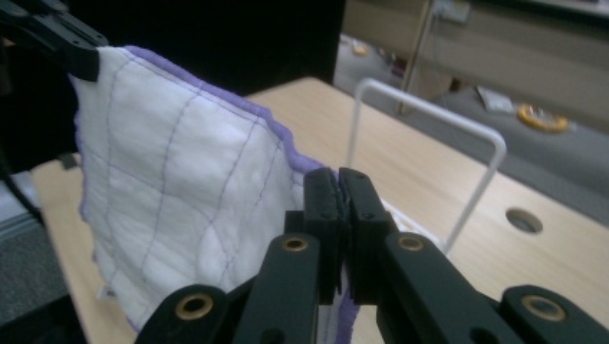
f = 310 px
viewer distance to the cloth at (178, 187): 19.0 centimeters
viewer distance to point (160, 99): 18.1 centimeters
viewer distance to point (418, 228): 40.9 centimeters
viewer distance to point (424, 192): 48.5 centimeters
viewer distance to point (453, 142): 171.9 centimeters
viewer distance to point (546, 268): 39.1 centimeters
